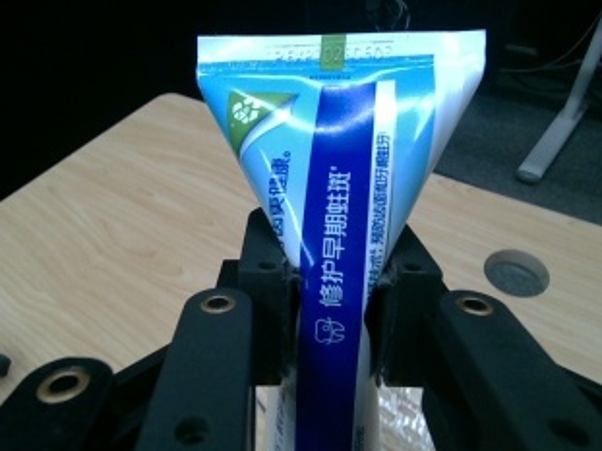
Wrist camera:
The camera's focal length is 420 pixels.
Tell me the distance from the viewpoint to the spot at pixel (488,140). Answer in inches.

About 56.7 inches

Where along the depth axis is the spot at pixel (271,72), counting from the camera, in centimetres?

About 8.1 centimetres

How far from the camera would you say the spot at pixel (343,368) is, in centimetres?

About 8.2 centimetres

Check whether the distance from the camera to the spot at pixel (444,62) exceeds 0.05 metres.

Yes

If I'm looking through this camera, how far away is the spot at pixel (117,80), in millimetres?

About 1156 millimetres

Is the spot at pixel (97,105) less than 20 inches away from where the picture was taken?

No

